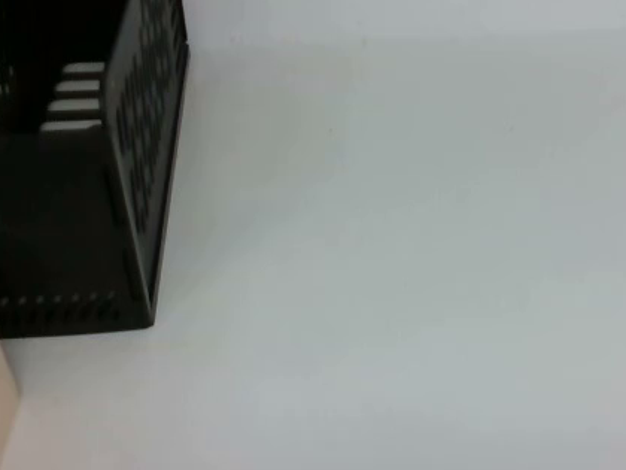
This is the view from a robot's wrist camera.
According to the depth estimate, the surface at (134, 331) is thirty-eight centimetres from the camera.
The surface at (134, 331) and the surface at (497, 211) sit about eighteen centimetres from each other.
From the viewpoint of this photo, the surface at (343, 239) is forty-two centimetres away.
